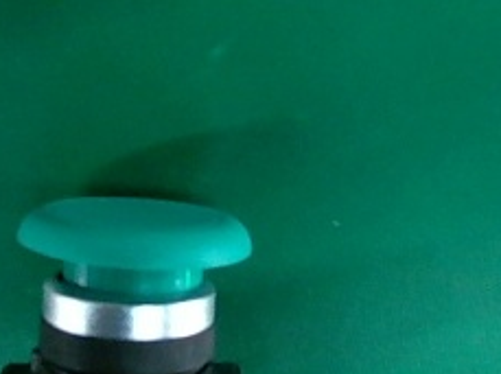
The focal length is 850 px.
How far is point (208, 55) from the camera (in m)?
0.146
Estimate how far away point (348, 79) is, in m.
0.148
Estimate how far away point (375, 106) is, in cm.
15.1
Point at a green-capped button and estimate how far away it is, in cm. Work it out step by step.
Pixel: (136, 248)
Edges: (29, 248), (250, 248)
Apparent size = 250 - 29 = 221 px
Physical size ≈ 3.8 cm
Distance from the camera = focal length × physical size / apparent size = 850 × 3.8 / 221 = 14.6 cm
